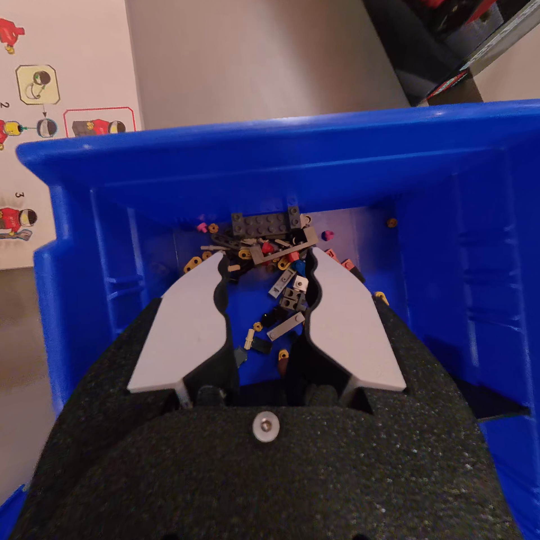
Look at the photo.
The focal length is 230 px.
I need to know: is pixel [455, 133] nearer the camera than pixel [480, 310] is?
Yep.
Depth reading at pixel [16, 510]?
0.140 m.
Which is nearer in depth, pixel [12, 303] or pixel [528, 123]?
Pixel [528, 123].
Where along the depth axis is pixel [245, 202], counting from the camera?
0.142 m.
